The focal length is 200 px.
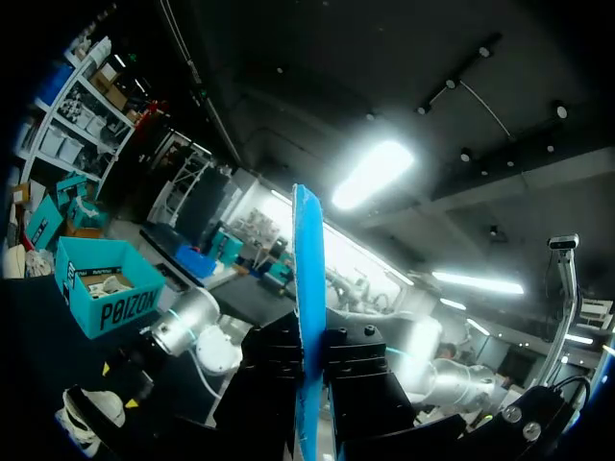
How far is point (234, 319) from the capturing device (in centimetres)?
121.6

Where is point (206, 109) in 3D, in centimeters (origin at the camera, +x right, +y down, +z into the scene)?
(-256.3, -303.9, 365.9)

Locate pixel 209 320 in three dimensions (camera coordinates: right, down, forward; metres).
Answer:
(-0.263, 0.210, 0.433)

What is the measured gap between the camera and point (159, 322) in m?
0.34

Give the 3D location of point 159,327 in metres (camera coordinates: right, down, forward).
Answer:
(-0.350, 0.205, 0.328)

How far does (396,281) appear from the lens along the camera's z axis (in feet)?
18.97

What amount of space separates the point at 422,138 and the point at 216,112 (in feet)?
14.03

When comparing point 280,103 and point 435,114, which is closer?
point 435,114

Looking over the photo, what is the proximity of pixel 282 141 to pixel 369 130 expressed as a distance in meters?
2.20

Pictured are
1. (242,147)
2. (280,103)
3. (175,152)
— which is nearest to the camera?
(280,103)

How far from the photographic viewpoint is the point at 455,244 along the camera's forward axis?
138.16 inches

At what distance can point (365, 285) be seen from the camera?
1.41 m

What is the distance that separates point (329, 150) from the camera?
3504 millimetres

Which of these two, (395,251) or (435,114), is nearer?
(435,114)

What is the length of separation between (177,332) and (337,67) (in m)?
2.76

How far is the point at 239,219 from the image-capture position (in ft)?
19.33

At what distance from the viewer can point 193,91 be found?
2990mm

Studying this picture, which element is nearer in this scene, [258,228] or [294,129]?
[294,129]

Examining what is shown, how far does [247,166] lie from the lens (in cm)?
602.9

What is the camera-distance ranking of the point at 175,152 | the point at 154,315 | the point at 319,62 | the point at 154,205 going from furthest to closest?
1. the point at 175,152
2. the point at 154,205
3. the point at 319,62
4. the point at 154,315

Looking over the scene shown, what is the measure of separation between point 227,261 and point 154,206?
308.3 centimetres

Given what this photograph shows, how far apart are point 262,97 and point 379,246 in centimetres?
486.2

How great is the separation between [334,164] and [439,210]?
2.15 meters
